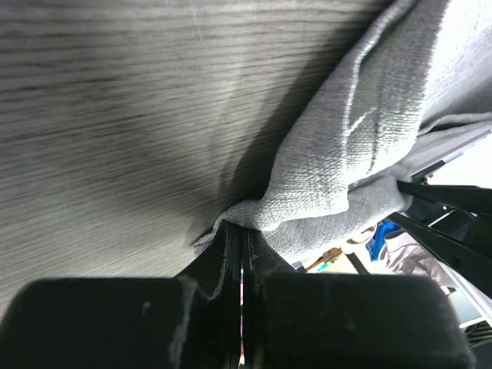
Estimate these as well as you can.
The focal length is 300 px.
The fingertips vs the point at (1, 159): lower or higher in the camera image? In the camera image, the fingertips appear lower than the point at (1, 159).
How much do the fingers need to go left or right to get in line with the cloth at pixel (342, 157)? It's 3.0 cm to the right.
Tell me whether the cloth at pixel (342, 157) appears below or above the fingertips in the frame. The cloth at pixel (342, 157) appears above the fingertips in the frame.
